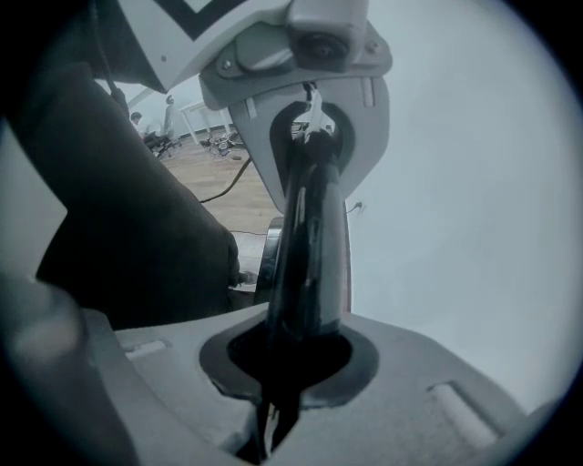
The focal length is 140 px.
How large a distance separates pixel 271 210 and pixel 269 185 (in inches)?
55.49

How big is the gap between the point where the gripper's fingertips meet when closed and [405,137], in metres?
0.682

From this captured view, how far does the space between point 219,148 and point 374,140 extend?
3.725 m

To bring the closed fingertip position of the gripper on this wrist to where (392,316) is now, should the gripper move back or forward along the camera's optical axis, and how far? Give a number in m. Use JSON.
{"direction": "forward", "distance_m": 0.299}

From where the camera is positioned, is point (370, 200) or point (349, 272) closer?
point (370, 200)

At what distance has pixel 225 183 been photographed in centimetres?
191.6

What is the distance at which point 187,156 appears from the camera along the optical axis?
2774 mm

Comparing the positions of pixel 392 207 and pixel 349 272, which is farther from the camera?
pixel 349 272

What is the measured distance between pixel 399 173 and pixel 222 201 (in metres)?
1.764

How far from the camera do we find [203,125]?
3367 mm

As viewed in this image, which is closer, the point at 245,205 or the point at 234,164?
the point at 245,205

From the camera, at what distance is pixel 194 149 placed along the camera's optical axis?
9.684ft

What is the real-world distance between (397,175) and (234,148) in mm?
3188

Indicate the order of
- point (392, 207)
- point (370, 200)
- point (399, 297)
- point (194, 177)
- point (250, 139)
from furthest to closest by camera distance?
point (194, 177) > point (370, 200) > point (392, 207) > point (399, 297) > point (250, 139)

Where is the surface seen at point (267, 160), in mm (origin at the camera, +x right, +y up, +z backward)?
(-15, 46, -79)

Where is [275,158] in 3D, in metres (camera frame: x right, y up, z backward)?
(-0.010, 0.046, -0.078)

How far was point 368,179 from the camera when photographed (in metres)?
0.723

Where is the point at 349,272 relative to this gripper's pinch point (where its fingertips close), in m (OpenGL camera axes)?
(0.416, -0.219, -0.810)

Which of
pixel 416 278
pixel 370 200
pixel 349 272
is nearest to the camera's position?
pixel 416 278

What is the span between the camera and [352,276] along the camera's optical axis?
0.860m

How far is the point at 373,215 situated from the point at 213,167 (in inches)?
106.90

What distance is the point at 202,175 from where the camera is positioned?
7.014ft

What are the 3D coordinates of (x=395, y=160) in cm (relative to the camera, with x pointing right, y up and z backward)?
(44.4, 31.5, -46.4)

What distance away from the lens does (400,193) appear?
17.72 inches

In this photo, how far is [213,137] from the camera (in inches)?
124.85

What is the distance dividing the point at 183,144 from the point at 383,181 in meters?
5.696

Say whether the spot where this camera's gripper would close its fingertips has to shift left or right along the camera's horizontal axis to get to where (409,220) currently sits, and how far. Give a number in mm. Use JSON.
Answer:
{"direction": "right", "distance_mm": 424}
